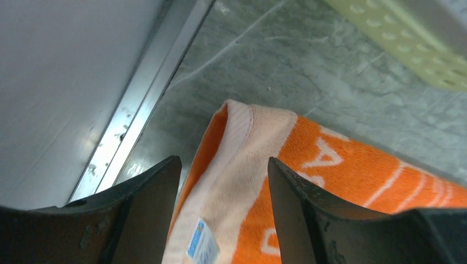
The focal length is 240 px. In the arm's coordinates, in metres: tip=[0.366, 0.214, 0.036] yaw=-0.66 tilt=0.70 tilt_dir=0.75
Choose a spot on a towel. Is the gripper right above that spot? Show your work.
Towel: pixel (253, 132)
Going straight down, the gripper lands at: (221, 155)
Error right in the image ~ 0.022 m
Error up in the image ~ 0.016 m
Image right, in the arm's axes = (cos(yaw), sin(yaw)) = (cos(-0.66), sin(-0.66)) = (0.790, -0.613)
Image up, in the arm's axes = (-sin(yaw), cos(yaw)) = (0.613, 0.790)
Move = error right * image right + error up * image up = 0.022 * (0.790, -0.613) + 0.016 * (0.613, 0.790) = (0.027, -0.001) m
Goal = tip + move = (0.366, 0.214) + (0.027, -0.001) = (0.393, 0.213) m
Length of the move = sqrt(0.027**2 + (-0.001)**2) = 0.027 m
Lined up (within 0.02 m)? 0.027 >= 0.02, so no
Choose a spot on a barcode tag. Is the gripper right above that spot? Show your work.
Barcode tag: pixel (203, 238)
Going straight down, the gripper lands at: (221, 155)
Error right in the image ~ -0.013 m
Error up in the image ~ -0.065 m
Image right, in the arm's axes = (cos(yaw), sin(yaw)) = (cos(-0.66), sin(-0.66)) = (0.790, -0.613)
Image up, in the arm's axes = (-sin(yaw), cos(yaw)) = (0.613, 0.790)
Move = error right * image right + error up * image up = -0.013 * (0.790, -0.613) + (-0.065) * (0.613, 0.790) = (-0.050, -0.043) m
Goal = tip + move = (0.366, 0.214) + (-0.050, -0.043) = (0.316, 0.171) m
Length of the move = sqrt((-0.050)**2 + (-0.043)**2) = 0.066 m
Lined up (within 0.02 m)? 0.066 >= 0.02, so no
